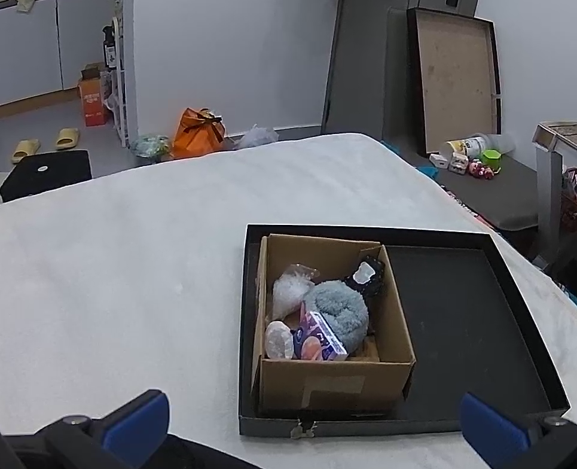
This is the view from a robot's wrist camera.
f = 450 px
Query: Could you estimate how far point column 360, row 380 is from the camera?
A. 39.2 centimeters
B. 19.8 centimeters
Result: A.
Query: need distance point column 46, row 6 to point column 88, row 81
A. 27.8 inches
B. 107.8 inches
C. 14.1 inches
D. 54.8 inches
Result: A.
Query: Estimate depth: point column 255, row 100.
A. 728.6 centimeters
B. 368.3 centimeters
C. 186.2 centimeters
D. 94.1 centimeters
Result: C.
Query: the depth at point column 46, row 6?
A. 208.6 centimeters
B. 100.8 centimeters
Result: A.
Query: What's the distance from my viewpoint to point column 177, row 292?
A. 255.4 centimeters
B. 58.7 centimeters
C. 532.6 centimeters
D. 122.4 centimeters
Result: B.
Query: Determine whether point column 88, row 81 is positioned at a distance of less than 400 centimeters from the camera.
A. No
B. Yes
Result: B.
